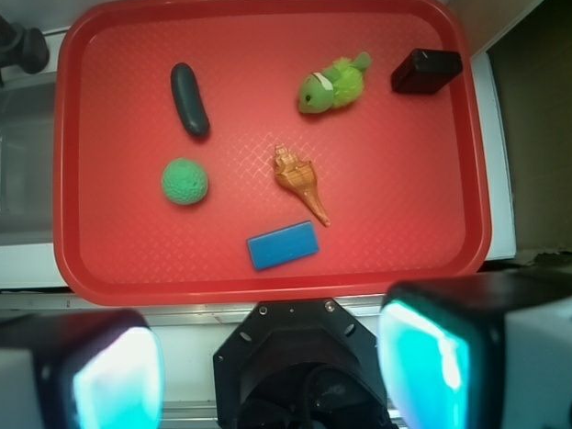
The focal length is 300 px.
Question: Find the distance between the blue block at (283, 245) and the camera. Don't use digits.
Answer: twenty-seven centimetres

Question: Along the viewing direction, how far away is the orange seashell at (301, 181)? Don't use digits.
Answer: twenty-seven centimetres

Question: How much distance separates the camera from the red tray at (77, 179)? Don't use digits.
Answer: twenty-eight centimetres

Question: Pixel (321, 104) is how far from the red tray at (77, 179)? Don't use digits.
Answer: twenty-four centimetres

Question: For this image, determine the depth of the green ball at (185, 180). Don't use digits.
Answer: twenty-five centimetres

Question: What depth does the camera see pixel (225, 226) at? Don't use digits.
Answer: twenty-nine centimetres

